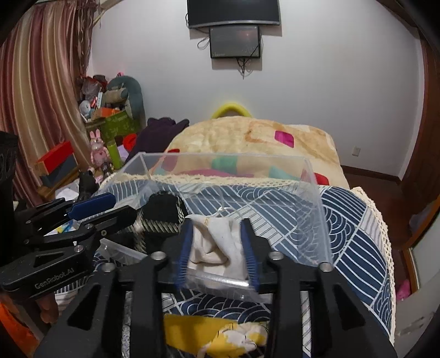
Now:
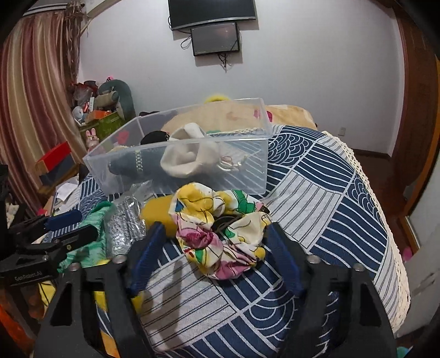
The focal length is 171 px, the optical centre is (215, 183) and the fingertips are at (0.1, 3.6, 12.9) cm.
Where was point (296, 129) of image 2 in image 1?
[336, 199]
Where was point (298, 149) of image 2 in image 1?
[339, 240]
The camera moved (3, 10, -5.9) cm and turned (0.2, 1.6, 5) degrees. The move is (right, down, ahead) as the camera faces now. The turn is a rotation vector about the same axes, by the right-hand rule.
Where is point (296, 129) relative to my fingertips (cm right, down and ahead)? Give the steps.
Match in image 1: (336, 199)
Lens distortion: too large to triangulate
Depth by eye ≈ 25.4 cm
Right of the camera ≈ 13.7 cm
Down from the camera ≈ -9.1 cm
Offset = (right, down, depth) - fingertips = (13.7, -9.1, 25.4) - (0.1, 3.6, 12.9) = (13.6, -12.7, 12.5) cm
Between the fingers? no
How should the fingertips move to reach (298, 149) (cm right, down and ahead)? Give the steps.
Match in image 1: (339, 240)
Lens distortion: too large to triangulate
Depth by eye ≈ 21.4 cm
Right of the camera ≈ 11.6 cm
Down from the camera ≈ -4.7 cm
Offset = (right, down, depth) - fingertips = (11.6, -4.7, 21.4) - (0.1, 3.6, 12.9) = (11.5, -8.3, 8.5) cm
Between the fingers? no
